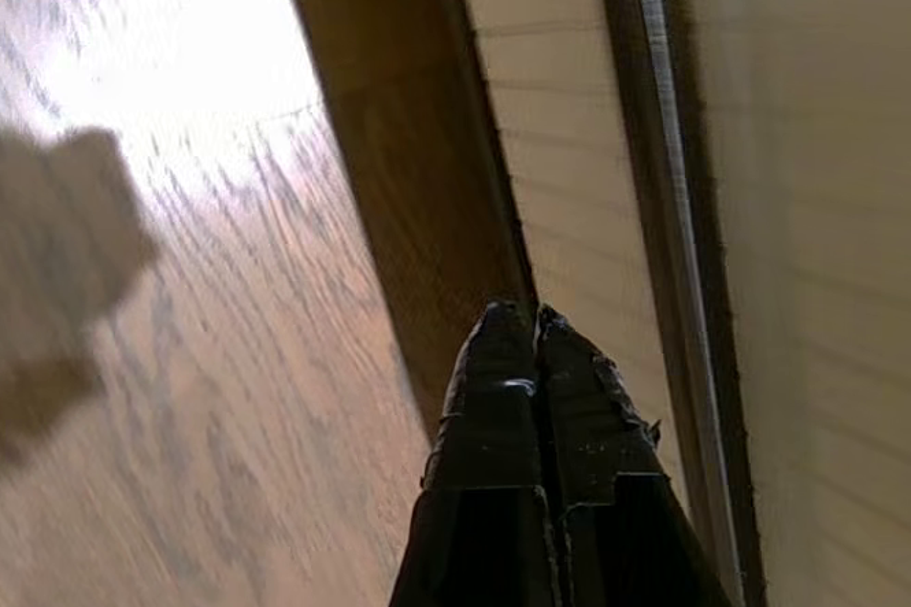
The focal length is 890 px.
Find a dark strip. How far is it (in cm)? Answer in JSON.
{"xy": [654, 69], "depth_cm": 24.0}
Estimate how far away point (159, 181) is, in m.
0.463
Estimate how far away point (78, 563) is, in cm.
51.6
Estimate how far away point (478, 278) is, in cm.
54.5
